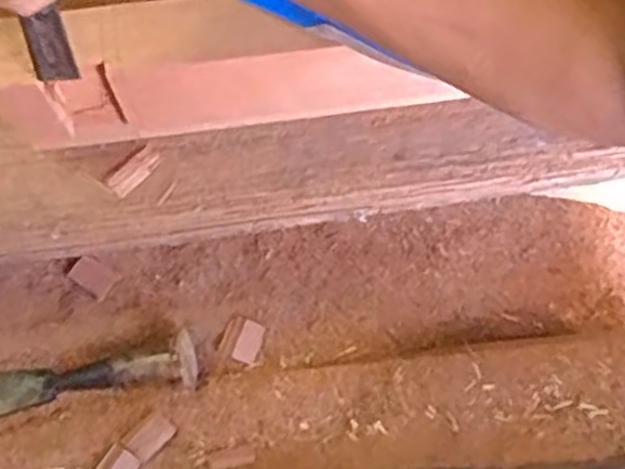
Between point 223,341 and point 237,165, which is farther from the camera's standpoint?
point 223,341

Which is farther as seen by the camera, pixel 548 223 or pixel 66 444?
pixel 548 223

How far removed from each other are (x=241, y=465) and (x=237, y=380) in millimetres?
87

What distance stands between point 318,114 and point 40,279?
1.203 ft

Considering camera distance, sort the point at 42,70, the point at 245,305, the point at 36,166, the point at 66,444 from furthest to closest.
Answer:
the point at 245,305
the point at 66,444
the point at 36,166
the point at 42,70

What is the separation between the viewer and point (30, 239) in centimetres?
64.4

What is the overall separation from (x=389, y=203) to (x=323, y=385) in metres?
0.233

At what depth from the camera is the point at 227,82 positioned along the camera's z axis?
1.883ft

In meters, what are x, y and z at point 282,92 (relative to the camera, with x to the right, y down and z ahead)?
(-0.023, -0.109, 0.601)

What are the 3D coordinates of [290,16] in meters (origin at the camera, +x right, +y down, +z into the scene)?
(-0.016, -0.154, 0.552)

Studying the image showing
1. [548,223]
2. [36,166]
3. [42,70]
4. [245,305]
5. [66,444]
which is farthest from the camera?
[548,223]

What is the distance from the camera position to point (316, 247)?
0.871m

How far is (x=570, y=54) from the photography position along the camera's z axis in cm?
32.1

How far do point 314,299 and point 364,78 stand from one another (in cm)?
32.1

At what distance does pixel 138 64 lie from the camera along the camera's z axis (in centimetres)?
54.1

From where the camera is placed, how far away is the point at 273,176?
25.90 inches

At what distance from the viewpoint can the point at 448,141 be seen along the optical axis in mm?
674

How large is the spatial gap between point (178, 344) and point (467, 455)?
0.996ft

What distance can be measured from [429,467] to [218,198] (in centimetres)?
32.7

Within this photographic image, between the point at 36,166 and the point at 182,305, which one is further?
the point at 182,305

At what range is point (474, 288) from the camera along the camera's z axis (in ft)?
2.922

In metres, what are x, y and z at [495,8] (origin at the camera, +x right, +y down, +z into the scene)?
(0.078, -0.096, 0.330)

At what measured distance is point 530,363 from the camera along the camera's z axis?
0.807 m
